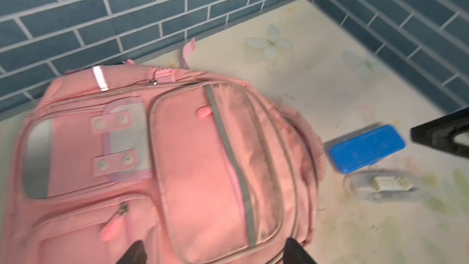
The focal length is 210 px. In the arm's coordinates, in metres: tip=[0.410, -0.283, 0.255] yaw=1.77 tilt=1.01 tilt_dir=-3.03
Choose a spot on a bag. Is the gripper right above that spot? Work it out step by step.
Bag: at (159, 156)
Where the gripper would land: (190, 258)
Offset right in the image ≈ -0.051 m
Offset up in the image ≈ 0.125 m
Image right, in the arm's axes = (cos(yaw), sin(yaw)) = (cos(1.77), sin(1.77)) = (-0.198, 0.980)
Image up, in the arm's axes = (-sin(yaw), cos(yaw)) = (-0.980, -0.198)
Move = offset right * image right + offset up * image up = -0.051 * (-0.198, 0.980) + 0.125 * (-0.980, -0.198) = (-0.112, -0.075) m
Goal = tip + move = (0.410, -0.283) + (-0.112, -0.075) = (0.298, -0.358) m
Length of the move = sqrt((-0.112)^2 + (-0.075)^2) = 0.135 m
Lined up (within 0.02 m)? 0.135 >= 0.02, so no
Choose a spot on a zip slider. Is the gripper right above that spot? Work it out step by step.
Zip slider: at (110, 230)
Where the gripper would land: (190, 258)
Offset right in the image ≈ -0.098 m
Offset up in the image ≈ 0.030 m
Image right, in the arm's axes = (cos(yaw), sin(yaw)) = (cos(1.77), sin(1.77)) = (-0.198, 0.980)
Image up, in the arm's axes = (-sin(yaw), cos(yaw)) = (-0.980, -0.198)
Move = offset right * image right + offset up * image up = -0.098 * (-0.198, 0.980) + 0.030 * (-0.980, -0.198) = (-0.010, -0.102) m
Goal = tip + move = (0.410, -0.283) + (-0.010, -0.102) = (0.400, -0.385) m
Length of the move = sqrt((-0.010)^2 + (-0.102)^2) = 0.102 m
Lined up (within 0.02 m)? 0.102 >= 0.02, so no
